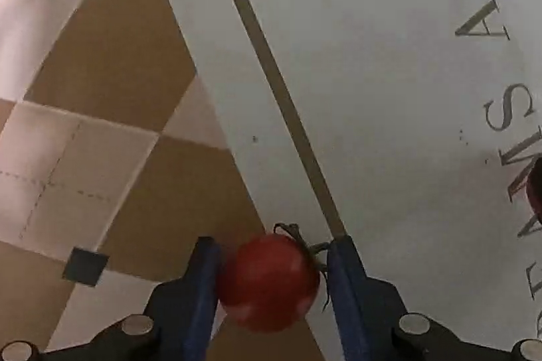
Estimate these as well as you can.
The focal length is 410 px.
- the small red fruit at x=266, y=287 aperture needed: 2.9 cm
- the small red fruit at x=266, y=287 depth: 10.5 cm
